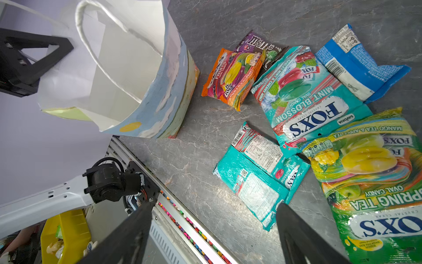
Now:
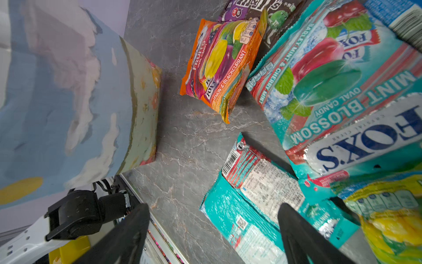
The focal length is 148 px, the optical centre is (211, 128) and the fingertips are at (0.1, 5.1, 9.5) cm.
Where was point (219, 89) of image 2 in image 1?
[234, 90]
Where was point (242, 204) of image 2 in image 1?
[245, 161]
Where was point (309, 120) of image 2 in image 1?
[286, 109]
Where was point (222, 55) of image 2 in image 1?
[238, 71]
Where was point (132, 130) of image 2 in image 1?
[177, 111]
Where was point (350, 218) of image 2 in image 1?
[305, 161]
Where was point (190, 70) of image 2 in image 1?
[211, 79]
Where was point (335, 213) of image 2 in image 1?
[298, 161]
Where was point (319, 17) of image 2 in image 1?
[293, 57]
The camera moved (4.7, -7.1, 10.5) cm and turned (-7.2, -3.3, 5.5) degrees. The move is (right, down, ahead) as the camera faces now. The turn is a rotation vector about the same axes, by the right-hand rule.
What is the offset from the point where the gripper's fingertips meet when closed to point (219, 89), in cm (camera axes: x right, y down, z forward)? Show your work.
Same point in image 1: (234, 90)
Lens distortion: small, but non-square pixels can throw off triangulation
Depth ~ 19.2 cm
Right of the camera ~ 1.0 cm
Down from the camera ~ -4.7 cm
From the fingertips = (right, down, depth) - fingertips = (1.0, -4.7, 19.2) - (0.1, 5.1, 9.5) = (0.9, -9.8, 9.7) cm
Between the fingers? no
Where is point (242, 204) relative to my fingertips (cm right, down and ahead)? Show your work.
Same point in image 1: (245, 161)
Lens distortion: small
With the camera's turn undone = (245, 161) rotated by (7.2, 3.3, -5.5) degrees = (256, 139)
Disparity in y = 139 - 204 = -65 px
Pixels from centre = 139 - 128 = 11 px
Depth = (focal length * move down - pixels from centre * move ahead) / disparity = (148 * (-7.1) - 11 * 10.5) / (-65) = (-1050.8 - 115.5) / (-65) = -1166.3 / (-65) = 17.9 cm
Right of the camera ~ 3.8 cm
Down from the camera ~ 8.6 cm
From the fingertips = (right, down, depth) - fingertips = (3.8, 8.6, 17.9) - (0.1, 5.1, 9.5) = (3.7, 3.5, 8.4) cm
Between the fingers? no
